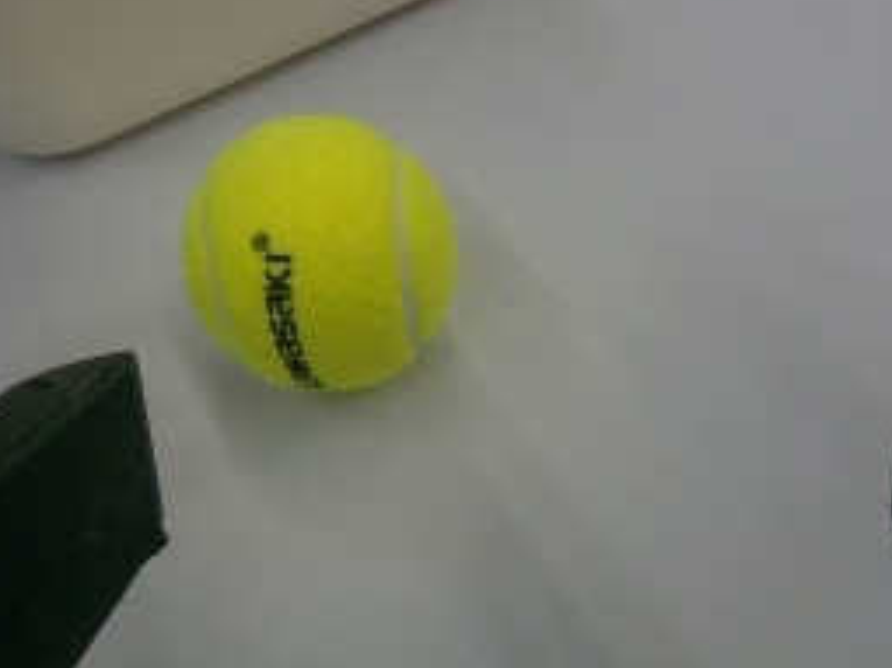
The ball at pixel [320, 250] is approximately 6.2cm in width.
Relative to the camera, the ball at pixel [320, 250] sits at a depth of 16.0cm.
